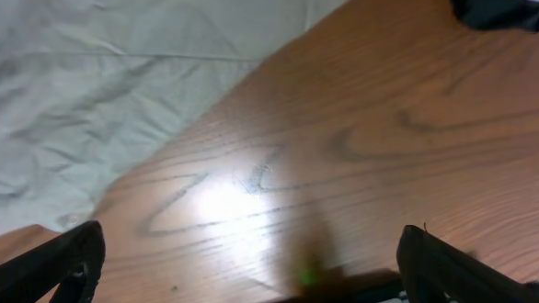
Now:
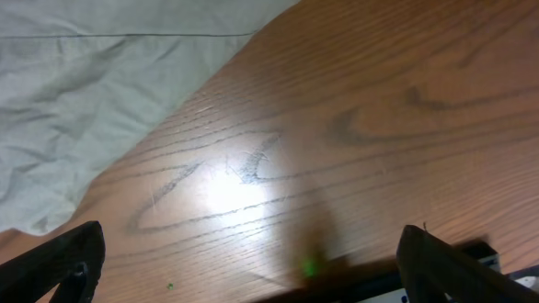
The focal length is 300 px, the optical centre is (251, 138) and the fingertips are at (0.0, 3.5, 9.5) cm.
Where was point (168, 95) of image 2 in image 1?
[187, 109]
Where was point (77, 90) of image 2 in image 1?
[110, 101]
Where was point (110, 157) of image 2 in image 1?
[132, 161]
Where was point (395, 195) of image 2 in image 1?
[387, 209]
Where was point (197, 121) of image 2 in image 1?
[208, 134]
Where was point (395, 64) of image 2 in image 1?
[387, 90]
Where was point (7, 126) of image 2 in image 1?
[48, 129]
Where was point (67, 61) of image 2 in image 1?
[104, 76]
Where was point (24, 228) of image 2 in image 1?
[47, 224]
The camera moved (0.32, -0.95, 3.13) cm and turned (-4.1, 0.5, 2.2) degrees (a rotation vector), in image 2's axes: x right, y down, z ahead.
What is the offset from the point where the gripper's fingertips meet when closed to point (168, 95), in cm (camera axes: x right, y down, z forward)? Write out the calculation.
Same point in image 1: (187, 109)
Lens distortion: small
Without the rotation = (187, 109) rotated by (4.1, -0.5, -2.2) degrees = (182, 90)
Disparity in x = 182 − 168 = 14 px
Pixels from centre = 182 − 251 = -69 px
Depth = (focal length × move right − pixels from centre × move ahead) ÷ disparity = (300 × 0.32 − (-69) × 3.13) ÷ 14 = (96 − (-215.97)) ÷ 14 = 311.97 ÷ 14 = 22.3 cm
Right of the camera = (x − centre x) × depth ÷ focal length = (168 − 251) × 22.3 ÷ 300 = -6.2 cm
Down from the camera = (y − centre y) × depth ÷ focal length = (95 − 138) × 22.3 ÷ 300 = -3.2 cm
Offset = (right, down, depth) − fingertips = (-6.2, -3.2, 22.3) − (0.0, 3.5, 9.5) = (-6.2, -6.7, 12.8) cm
If I closed now, would that point be between the fingertips? no
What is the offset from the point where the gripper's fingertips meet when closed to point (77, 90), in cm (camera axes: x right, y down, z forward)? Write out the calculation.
Same point in image 1: (110, 101)
Lens distortion: small
Without the rotation = (110, 101) rotated by (4.1, -0.5, -2.2) degrees = (103, 84)
Disparity in x = 103 − 77 = 26 px
Pixels from centre = 103 − 251 = -148 px
Depth = (focal length × move right − pixels from centre × move ahead) ÷ disparity = (300 × 0.32 − (-148) × 3.13) ÷ 26 = (96 − (-463.24)) ÷ 26 = 559.24 ÷ 26 = 21.5 cm
Right of the camera = (x − centre x) × depth ÷ focal length = (77 − 251) × 21.5 ÷ 300 = -12.5 cm
Down from the camera = (y − centre y) × depth ÷ focal length = (90 − 138) × 21.5 ÷ 300 = -3.4 cm
Offset = (right, down, depth) − fingertips = (-12.5, -3.4, 21.5) − (0.0, 3.5, 9.5) = (-12.5, -6.9, 12.0) cm
If I closed now, would that point be between the fingertips? no
